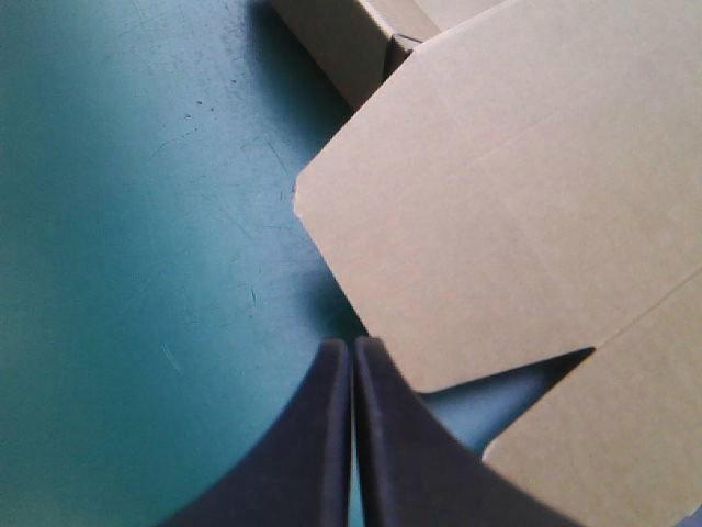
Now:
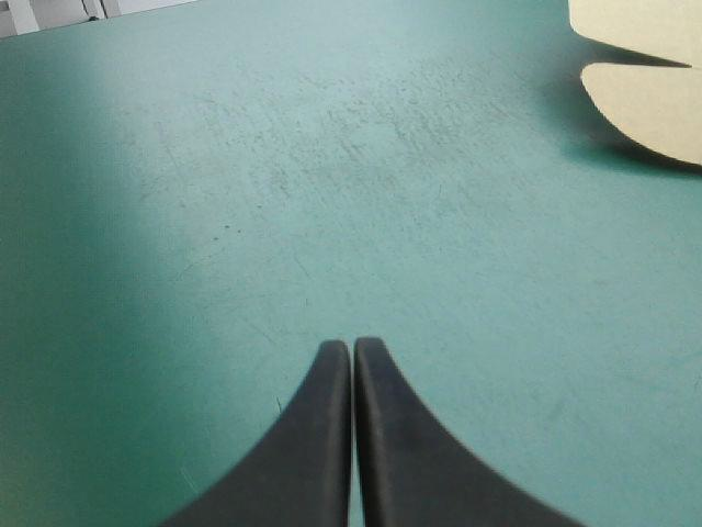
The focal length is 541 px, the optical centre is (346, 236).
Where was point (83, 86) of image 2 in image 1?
out of view
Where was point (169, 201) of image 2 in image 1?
[135, 65]
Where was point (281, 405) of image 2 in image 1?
[254, 296]
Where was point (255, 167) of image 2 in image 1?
[227, 30]
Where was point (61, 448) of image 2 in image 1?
[51, 324]
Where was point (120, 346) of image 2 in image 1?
[97, 228]
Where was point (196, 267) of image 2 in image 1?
[169, 147]
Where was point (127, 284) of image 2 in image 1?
[99, 161]
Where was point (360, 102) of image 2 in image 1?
out of view
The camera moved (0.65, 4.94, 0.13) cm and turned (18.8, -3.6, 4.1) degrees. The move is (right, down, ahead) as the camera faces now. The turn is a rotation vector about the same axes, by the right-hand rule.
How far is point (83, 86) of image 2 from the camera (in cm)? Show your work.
In image 1: out of view, so can't triangulate
Estimated depth ≈ 55.9 cm
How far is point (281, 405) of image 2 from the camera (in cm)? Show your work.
In image 1: (254, 296)
Lens distortion: small
With the camera's turn undone = (254, 296) rotated by (-18.8, 3.6, -4.1) degrees = (293, 494)
Shift in y = 494 - 405 = 89 px
Pixels from centre = 494 - 236 = 258 px
Depth = (focal length * move down - pixels from centre * move ahead) / shift = (541 * 4.94 - 258 * 0.13) / 89 = (2672.54 - 33.54) / 89 = 2639 / 89 = 29.7 cm
